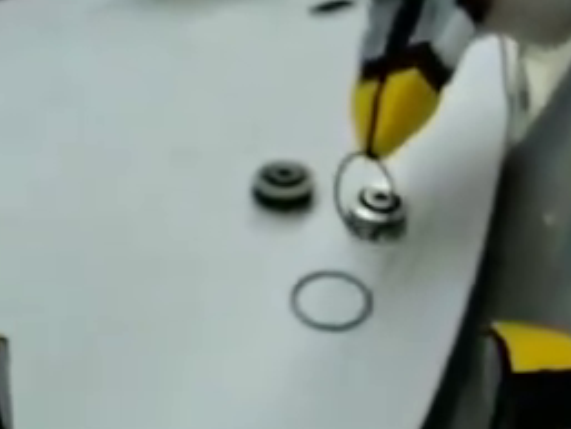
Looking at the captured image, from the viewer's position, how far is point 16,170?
1.150 feet

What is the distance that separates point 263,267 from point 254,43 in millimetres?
425

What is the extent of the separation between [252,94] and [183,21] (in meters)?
0.325

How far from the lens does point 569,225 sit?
24.4cm

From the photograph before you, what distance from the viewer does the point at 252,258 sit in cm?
28.6

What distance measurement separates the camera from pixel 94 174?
0.351 m

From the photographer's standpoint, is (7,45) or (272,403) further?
(7,45)

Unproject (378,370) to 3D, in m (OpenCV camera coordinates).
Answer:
(0.047, 0.079, 0.225)

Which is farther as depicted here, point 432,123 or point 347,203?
point 432,123

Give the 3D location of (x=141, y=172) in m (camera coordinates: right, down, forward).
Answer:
(-0.112, -0.031, 0.357)

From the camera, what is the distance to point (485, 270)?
0.313 meters

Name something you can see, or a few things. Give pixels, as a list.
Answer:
- loose ring [332,298]

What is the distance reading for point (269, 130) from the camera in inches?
16.28

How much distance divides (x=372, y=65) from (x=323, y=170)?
0.361 feet

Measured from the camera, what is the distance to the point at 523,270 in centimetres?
27.2

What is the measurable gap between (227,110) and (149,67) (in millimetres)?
164

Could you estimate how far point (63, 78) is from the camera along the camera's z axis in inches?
20.21

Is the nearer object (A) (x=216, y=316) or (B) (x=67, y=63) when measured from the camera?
(A) (x=216, y=316)
